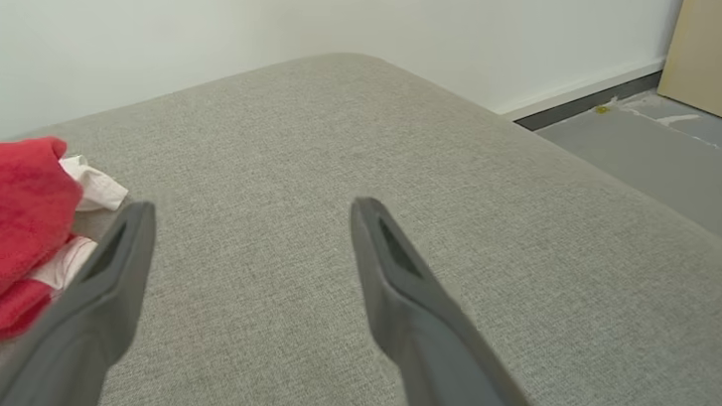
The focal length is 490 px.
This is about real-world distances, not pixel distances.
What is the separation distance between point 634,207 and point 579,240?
44 mm

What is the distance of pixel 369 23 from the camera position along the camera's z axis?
2.392ft

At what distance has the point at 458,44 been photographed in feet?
2.694

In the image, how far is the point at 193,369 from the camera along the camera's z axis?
0.201m

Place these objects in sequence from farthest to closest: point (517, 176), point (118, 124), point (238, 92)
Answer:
point (238, 92), point (118, 124), point (517, 176)

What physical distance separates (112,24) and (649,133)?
0.892 m

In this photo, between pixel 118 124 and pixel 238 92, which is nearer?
pixel 118 124

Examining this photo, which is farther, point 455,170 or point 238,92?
point 238,92

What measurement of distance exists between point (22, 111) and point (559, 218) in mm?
606

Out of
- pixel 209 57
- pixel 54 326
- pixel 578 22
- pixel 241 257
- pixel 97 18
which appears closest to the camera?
pixel 54 326

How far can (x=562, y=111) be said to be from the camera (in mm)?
971

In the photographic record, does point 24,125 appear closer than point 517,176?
No

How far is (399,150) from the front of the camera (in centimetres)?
34.1

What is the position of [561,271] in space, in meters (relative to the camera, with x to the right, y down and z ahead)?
(0.091, 0.032, 0.245)

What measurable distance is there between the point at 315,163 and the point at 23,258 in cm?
18.7

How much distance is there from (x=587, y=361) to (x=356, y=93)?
289 mm

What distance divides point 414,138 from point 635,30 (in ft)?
2.768

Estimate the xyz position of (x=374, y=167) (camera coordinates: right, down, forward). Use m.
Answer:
(0.008, -0.023, 0.323)

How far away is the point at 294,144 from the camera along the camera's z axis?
1.153 ft

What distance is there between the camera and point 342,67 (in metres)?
0.504

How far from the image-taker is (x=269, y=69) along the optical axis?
1.657ft

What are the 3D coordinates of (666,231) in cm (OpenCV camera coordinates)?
(14.8, 1.4, 26.7)

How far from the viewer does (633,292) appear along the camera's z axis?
0.770 ft
